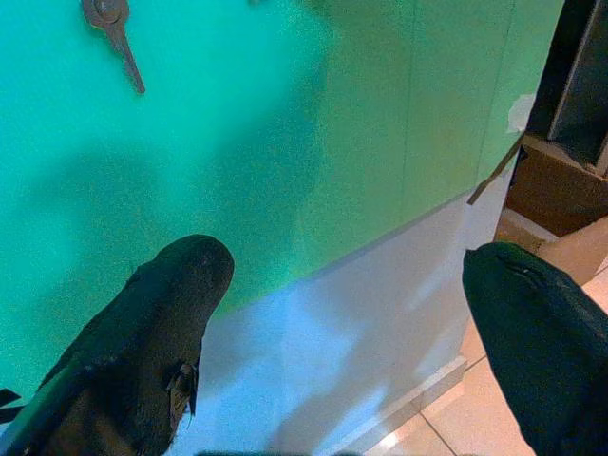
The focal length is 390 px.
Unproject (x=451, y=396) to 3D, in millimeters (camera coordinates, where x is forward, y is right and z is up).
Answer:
(788, 295, -347)

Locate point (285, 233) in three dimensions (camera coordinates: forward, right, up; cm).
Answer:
(32.8, -1.8, -0.5)

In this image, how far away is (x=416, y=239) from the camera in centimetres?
45.1

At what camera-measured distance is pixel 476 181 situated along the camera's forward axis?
450 millimetres

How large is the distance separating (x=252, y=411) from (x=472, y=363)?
535mm

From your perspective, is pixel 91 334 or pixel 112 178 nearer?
pixel 91 334

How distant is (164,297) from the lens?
0.070 metres

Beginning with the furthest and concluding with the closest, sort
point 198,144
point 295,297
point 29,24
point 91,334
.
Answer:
point 295,297, point 198,144, point 29,24, point 91,334

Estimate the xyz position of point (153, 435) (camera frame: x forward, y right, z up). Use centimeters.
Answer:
(6.6, -2.6, -3.6)

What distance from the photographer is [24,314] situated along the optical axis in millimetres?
243

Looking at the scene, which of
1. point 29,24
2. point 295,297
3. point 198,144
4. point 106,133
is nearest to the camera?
point 29,24

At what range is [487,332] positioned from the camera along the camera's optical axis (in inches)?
3.45

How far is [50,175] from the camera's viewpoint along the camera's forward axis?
0.210 m

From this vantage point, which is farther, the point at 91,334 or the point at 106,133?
the point at 106,133

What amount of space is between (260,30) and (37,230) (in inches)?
6.88

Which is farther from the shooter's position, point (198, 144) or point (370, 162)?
point (370, 162)

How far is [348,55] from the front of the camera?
0.272 meters

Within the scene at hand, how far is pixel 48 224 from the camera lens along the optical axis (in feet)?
0.731

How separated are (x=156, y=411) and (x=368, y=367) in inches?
22.00

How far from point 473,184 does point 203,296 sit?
0.431m

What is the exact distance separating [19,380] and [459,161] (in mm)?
424

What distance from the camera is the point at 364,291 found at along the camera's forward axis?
17.70 inches

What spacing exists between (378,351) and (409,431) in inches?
12.12
